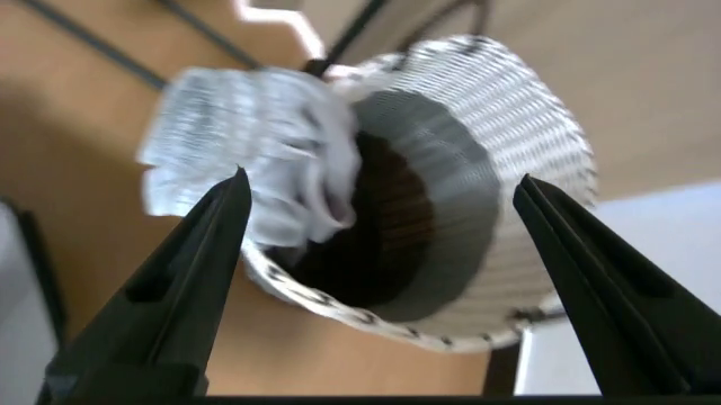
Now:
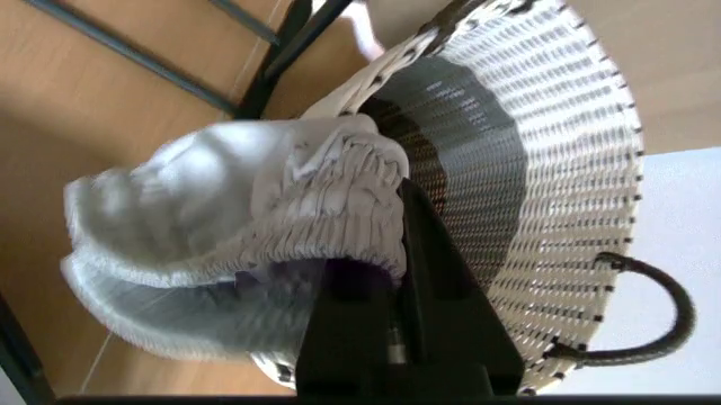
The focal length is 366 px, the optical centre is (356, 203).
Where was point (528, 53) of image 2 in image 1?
[491, 90]
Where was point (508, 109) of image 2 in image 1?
[483, 142]
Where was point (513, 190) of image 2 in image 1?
[489, 213]
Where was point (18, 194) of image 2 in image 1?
[61, 193]
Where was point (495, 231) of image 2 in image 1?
[476, 249]
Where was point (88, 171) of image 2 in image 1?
[120, 180]
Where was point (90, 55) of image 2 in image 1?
[137, 89]
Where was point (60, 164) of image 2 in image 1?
[98, 172]
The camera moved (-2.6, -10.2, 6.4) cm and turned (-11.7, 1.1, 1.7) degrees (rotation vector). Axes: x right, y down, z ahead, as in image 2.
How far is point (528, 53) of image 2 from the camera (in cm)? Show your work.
In image 1: (491, 90)
Lens distortion: small
With the camera's turn undone = (491, 90) rotated by (11.7, -1.1, -1.7) degrees = (490, -2)
Shift in y = -2 − 53 = -55 px
Pixels from centre = -2 − 203 = -205 px
Depth = (focal length × move down − pixels from centre × move ahead) ÷ shift = (366 × (-10.2) − (-205) × 6.4) ÷ (-55) = (-3733.2 − (-1312)) ÷ (-55) = -2421.2 ÷ (-55) = 44.0 cm
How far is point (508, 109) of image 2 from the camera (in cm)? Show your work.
In image 1: (483, 142)
Lens distortion: small
With the camera's turn undone = (483, 142) rotated by (11.7, -1.1, -1.7) degrees = (479, 58)
Shift in y = 58 − 109 = -51 px
Pixels from centre = 58 − 203 = -145 px
Depth = (focal length × move down − pixels from centre × move ahead) ÷ shift = (366 × (-10.2) − (-145) × 6.4) ÷ (-51) = (-3733.2 − (-928)) ÷ (-51) = -2805.2 ÷ (-51) = 55.0 cm
